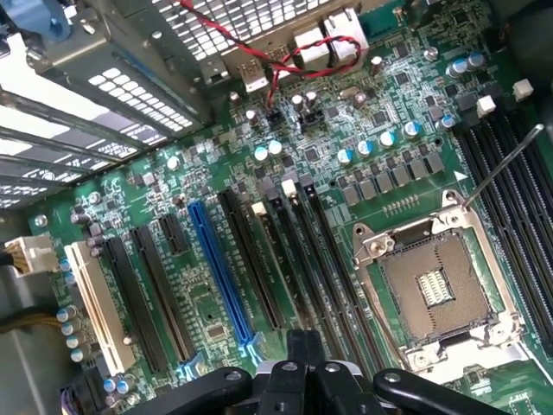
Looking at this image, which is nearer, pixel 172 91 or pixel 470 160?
pixel 172 91

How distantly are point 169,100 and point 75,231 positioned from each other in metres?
0.123

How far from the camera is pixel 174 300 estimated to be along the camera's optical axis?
0.715ft

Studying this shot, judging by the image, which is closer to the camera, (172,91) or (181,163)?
(172,91)

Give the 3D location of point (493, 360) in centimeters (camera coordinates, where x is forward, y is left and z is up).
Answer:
(18.7, -12.1, -8.3)

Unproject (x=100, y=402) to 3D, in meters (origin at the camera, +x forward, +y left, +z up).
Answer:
(0.214, 0.111, -0.121)

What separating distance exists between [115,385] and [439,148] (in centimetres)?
24.9

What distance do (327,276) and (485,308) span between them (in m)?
0.093

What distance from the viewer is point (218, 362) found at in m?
0.216

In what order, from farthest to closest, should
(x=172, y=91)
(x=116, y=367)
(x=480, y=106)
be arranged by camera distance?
1. (x=116, y=367)
2. (x=480, y=106)
3. (x=172, y=91)

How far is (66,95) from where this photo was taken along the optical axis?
13.0 centimetres

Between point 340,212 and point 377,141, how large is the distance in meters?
0.048

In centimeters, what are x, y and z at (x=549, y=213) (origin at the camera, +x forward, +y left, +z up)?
(19.3, -15.7, -0.1)

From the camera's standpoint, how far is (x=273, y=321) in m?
0.205

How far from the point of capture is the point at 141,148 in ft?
0.696

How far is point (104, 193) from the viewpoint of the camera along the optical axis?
0.224 m

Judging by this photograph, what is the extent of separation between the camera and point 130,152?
0.696 feet

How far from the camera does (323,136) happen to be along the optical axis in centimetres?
20.8

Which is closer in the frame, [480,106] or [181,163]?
[480,106]

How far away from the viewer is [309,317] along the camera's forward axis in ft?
0.678

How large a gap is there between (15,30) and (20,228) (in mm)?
164

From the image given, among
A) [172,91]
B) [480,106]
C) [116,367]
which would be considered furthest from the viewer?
[116,367]

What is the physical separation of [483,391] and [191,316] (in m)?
0.183
